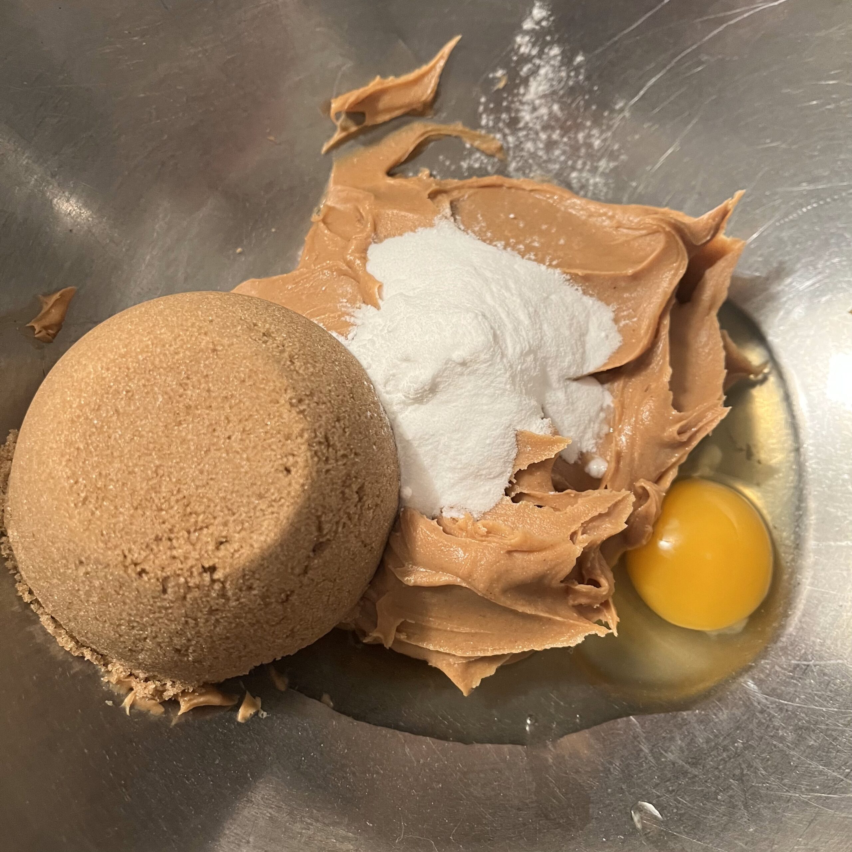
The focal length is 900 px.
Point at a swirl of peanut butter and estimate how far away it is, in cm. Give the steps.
Position in the image: (547, 497)
Edge pixels: (500, 147), (530, 650)
Size in the image = sqrt((530 - 500)^2 + (650 - 147)^2) = 504 px
True size: about 13.0 cm
Depth = focal length * true size / size in the image = 900 * 13.0 / 504 = 23.2 cm
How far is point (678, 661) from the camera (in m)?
0.249
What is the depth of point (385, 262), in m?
0.228
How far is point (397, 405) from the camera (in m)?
0.212
